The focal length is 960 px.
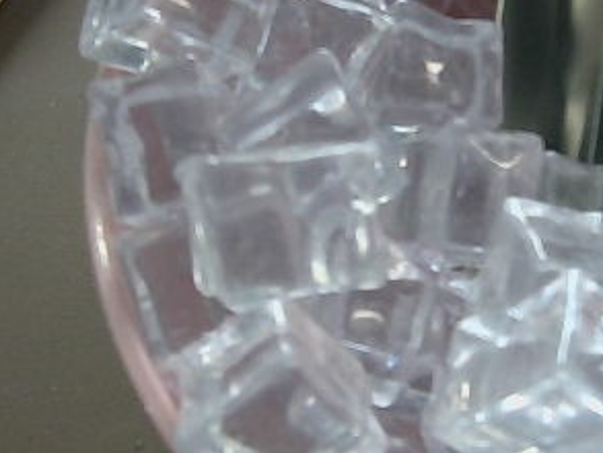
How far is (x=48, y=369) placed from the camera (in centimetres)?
27.0

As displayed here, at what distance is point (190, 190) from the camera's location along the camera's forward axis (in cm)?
17.4

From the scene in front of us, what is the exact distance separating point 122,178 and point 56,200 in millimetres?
128

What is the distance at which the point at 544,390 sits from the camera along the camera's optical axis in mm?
154

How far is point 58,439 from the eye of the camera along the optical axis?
10.24 inches

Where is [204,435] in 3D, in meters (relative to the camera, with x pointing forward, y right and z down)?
(0.146, -0.014, 0.031)

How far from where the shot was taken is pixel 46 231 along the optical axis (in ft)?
0.956

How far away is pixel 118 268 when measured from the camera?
0.161 meters

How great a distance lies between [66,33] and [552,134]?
185mm

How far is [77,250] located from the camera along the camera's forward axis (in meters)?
0.286

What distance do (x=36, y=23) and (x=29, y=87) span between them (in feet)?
0.086

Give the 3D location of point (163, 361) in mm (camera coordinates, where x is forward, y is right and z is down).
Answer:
(153, -21, 21)

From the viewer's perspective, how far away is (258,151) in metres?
0.184

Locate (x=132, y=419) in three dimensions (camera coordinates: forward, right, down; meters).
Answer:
(0.258, -0.044, 0.051)

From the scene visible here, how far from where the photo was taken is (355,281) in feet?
0.585
